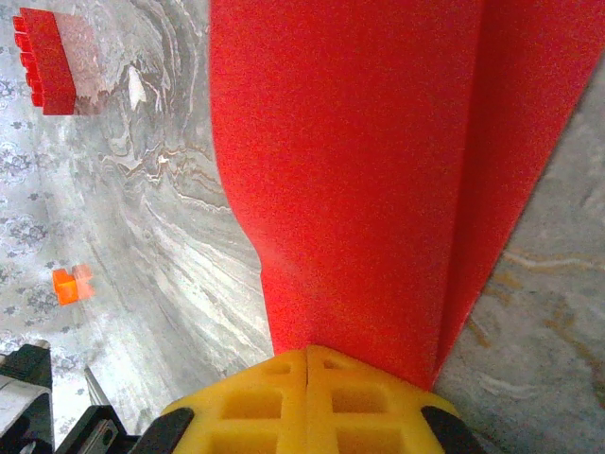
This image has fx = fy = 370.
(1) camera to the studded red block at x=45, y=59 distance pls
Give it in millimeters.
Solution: 247 millimeters
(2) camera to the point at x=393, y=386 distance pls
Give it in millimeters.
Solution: 71 millimeters
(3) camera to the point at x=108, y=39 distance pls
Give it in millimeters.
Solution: 178 millimeters
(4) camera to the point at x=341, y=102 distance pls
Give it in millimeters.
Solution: 69 millimeters
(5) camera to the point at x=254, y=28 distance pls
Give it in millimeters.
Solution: 83 millimeters
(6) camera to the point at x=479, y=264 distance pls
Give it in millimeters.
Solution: 57 millimeters
